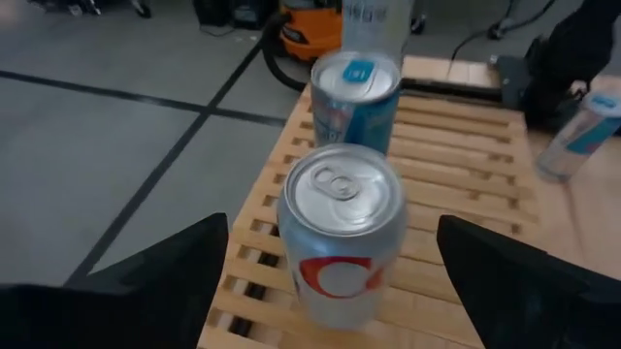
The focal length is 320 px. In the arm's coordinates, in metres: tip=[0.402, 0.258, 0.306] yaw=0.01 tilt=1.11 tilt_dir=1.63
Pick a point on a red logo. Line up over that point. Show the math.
Red logo: at (316, 271)
Going straight down, the gripper lands at: (344, 280)
Offset right in the picture ≈ -0.013 m
Offset up in the picture ≈ 0.005 m
Picture right, in the arm's axes = (cos(yaw), sin(yaw)) = (cos(0.01), sin(0.01)) = (1.000, 0.010)
Picture up, in the arm's axes = (-sin(yaw), cos(yaw)) = (-0.010, 1.000)
Move = offset right * picture right + offset up * picture up = -0.013 * (1.000, 0.010) + 0.005 * (-0.010, 1.000) = (-0.013, 0.005) m
New position = tip + move = (0.402, 0.258) + (-0.013, 0.005) = (0.389, 0.263) m
Length of the move = sqrt((-0.013)^2 + 0.005^2) = 0.014 m
Already lined up (within 0.02 m)? 0.014 < 0.02, so yes
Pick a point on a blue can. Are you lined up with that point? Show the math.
Blue can: at (356, 97)
Going straight down, the gripper lands at: (344, 280)
Offset right in the picture ≈ 0.013 m
Offset up in the picture ≈ 0.085 m
Picture right, in the arm's axes = (cos(yaw), sin(yaw)) = (cos(0.01), sin(0.01)) = (1.000, 0.010)
Picture up, in the arm's axes = (-sin(yaw), cos(yaw)) = (-0.010, 1.000)
Move = offset right * picture right + offset up * picture up = 0.013 * (1.000, 0.010) + 0.085 * (-0.010, 1.000) = (0.012, 0.085) m
New position = tip + move = (0.402, 0.258) + (0.012, 0.085) = (0.414, 0.343) m
Length of the move = sqrt(0.012^2 + 0.085^2) = 0.086 m
Lined up (within 0.02 m)? 0.086 >= 0.02, so no
